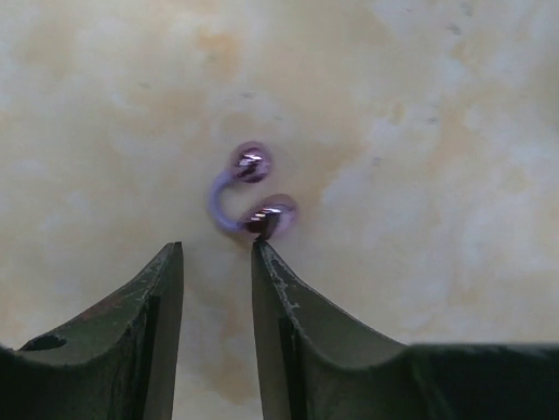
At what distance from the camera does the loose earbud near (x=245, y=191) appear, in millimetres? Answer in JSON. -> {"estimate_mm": 149}
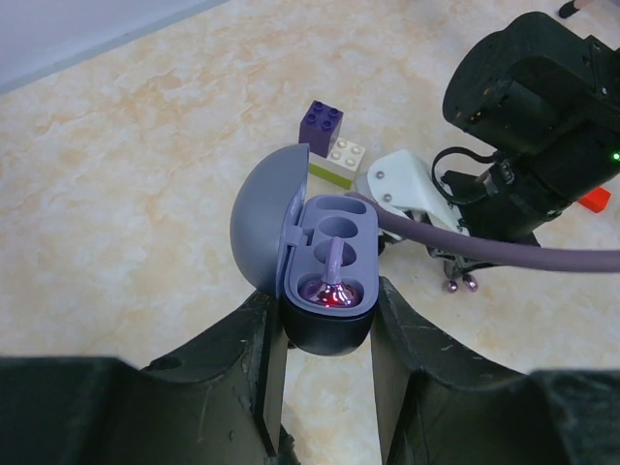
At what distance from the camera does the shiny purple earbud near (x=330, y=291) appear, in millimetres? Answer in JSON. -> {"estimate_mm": 113}
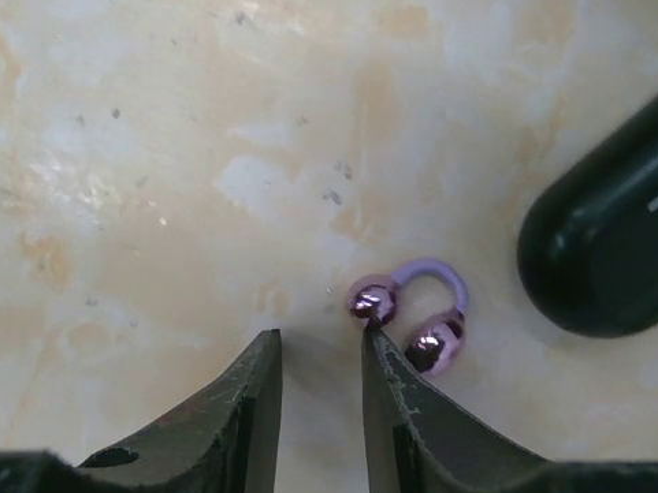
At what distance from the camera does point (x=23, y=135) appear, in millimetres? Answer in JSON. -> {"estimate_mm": 141}
